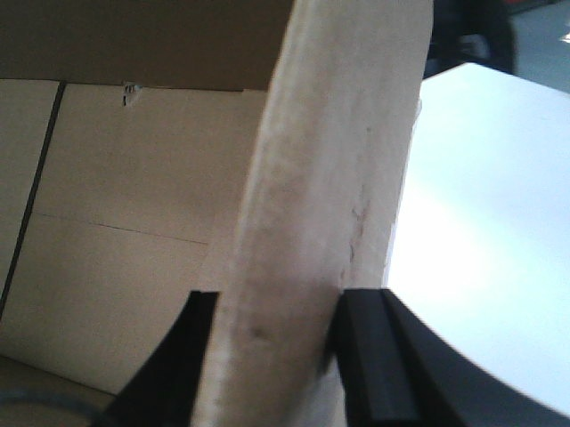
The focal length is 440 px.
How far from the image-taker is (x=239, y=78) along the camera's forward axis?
353 mm

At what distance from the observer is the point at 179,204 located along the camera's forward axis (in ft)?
1.235

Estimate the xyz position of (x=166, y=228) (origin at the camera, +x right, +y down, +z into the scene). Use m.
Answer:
(-0.100, 0.026, 0.375)

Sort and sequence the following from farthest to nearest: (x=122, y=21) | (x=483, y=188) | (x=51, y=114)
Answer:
(x=483, y=188)
(x=51, y=114)
(x=122, y=21)

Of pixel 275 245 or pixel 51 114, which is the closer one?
pixel 275 245

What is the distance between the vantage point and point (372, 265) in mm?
174

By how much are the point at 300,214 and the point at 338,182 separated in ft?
0.079

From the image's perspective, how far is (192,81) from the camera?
1.237ft

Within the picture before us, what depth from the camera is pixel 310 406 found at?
10.0 centimetres

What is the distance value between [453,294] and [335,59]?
0.479m

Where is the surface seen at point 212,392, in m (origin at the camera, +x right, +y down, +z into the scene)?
(-0.011, 0.029, 0.067)

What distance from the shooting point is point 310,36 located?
81 mm

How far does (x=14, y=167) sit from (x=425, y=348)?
46.6 centimetres

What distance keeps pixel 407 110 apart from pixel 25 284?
0.381 m

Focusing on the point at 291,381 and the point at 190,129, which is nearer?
the point at 291,381

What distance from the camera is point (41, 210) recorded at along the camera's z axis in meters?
0.423

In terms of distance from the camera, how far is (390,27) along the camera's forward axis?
137 millimetres

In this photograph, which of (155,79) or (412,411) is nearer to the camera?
(412,411)

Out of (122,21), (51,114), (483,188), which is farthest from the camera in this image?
(483,188)

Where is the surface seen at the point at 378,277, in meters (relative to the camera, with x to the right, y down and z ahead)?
(0.044, 0.038, 0.213)

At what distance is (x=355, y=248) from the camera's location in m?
0.134

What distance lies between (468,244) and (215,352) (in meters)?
0.573

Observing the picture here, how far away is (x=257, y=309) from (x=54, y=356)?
384 mm
